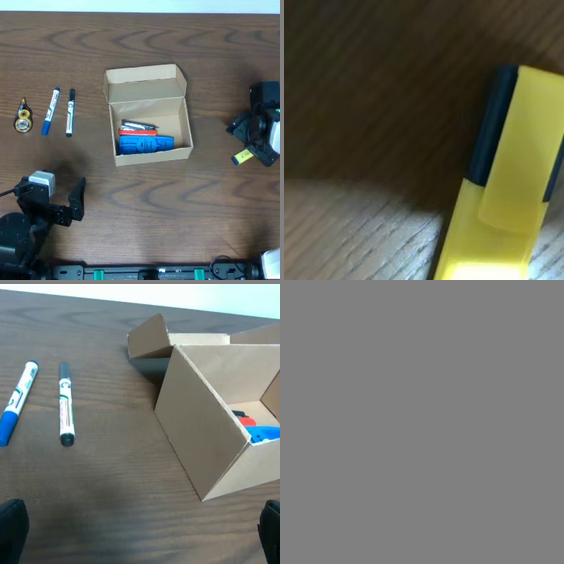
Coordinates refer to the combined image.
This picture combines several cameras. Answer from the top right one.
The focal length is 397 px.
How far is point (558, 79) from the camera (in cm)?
9.7
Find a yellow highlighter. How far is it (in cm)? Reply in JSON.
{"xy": [519, 165], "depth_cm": 10.2}
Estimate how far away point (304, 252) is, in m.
0.128
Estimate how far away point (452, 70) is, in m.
0.113
